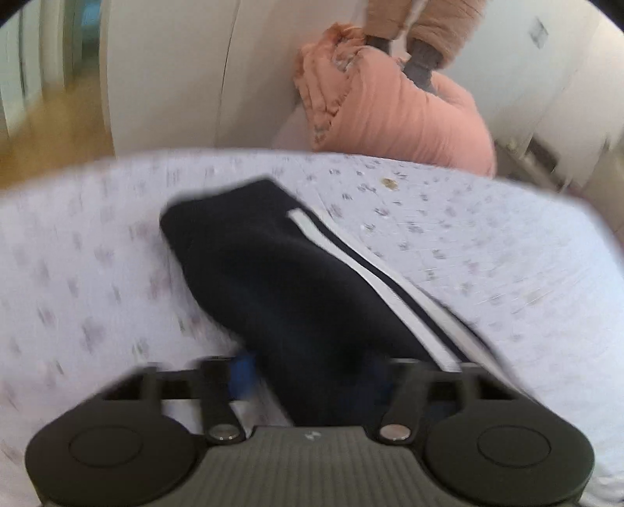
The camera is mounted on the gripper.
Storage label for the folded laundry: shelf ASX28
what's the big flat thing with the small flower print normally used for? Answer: It's normally used for covering a bed to lie on.
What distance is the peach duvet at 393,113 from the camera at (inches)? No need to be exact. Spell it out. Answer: twenty inches
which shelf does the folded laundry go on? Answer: Shelf ASX28
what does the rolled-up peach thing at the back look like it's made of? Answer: It looks like soft, padded fabric.
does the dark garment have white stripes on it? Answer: Yes, white stripes run along it.
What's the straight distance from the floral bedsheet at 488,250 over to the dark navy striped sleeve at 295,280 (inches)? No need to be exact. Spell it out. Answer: eight inches
